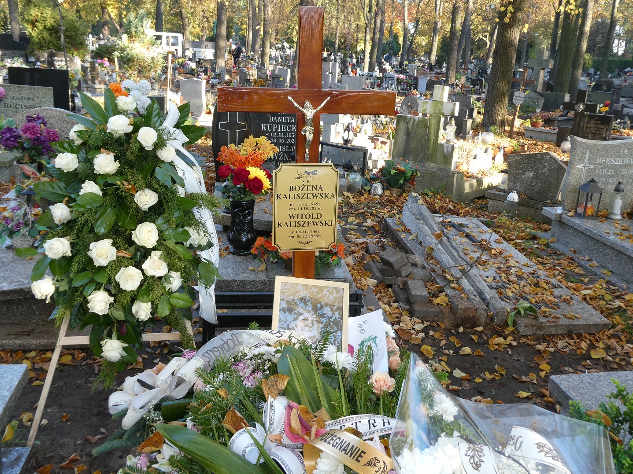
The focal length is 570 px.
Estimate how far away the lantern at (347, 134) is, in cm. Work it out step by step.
Edge pixels: (348, 122), (348, 144)
Real span: about 27.4 cm
Apparent span = 144 - 122 = 22 px
Depth = focal length * real span / apparent span = 570 * 27.4 / 22 = 709.9 cm
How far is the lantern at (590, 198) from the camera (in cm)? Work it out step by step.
Edge pixels: (593, 178), (586, 217)
Real span: about 30.0 cm
Apparent span = sqrt((593 - 586)^2 + (217 - 178)^2) = 40 px
Depth = focal length * real span / apparent span = 570 * 30.0 / 40 = 427.5 cm
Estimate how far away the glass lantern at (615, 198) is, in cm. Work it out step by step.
Edge pixels: (620, 180), (614, 219)
Real span: about 30.0 cm
Apparent span = sqrt((620 - 614)^2 + (219 - 180)^2) = 39 px
Depth = focal length * real span / apparent span = 570 * 30.0 / 39 = 438.5 cm
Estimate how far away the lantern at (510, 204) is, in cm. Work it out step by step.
Edge pixels: (515, 190), (510, 215)
Real span: about 23.6 cm
Apparent span = sqrt((515 - 510)^2 + (215 - 190)^2) = 25 px
Depth = focal length * real span / apparent span = 570 * 23.6 / 25 = 538.1 cm
